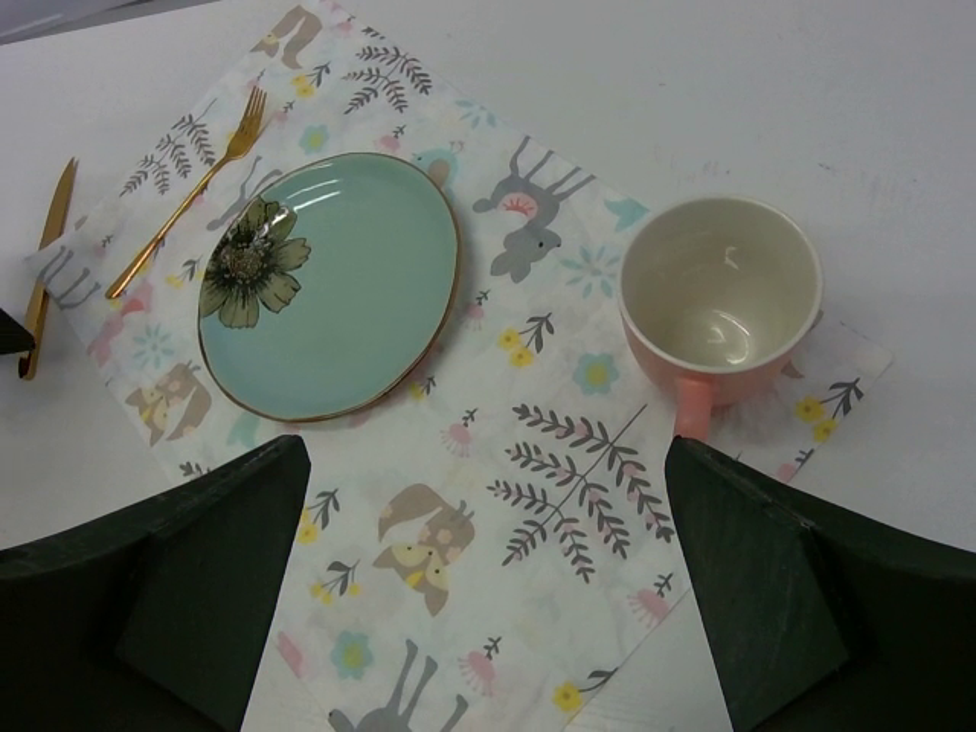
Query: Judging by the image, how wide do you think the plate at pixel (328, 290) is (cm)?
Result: roughly 19.9 cm
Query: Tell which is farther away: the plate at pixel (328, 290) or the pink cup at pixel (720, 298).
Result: The plate.
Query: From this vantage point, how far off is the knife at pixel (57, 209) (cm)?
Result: That's 54.0 cm.
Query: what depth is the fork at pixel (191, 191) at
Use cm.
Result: Around 49.7 cm.
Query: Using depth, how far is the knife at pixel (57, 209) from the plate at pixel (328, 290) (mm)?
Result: The distance is about 318 mm.
